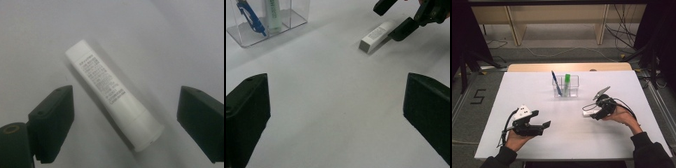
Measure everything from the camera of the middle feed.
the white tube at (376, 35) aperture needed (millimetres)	23
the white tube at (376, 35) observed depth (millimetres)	302
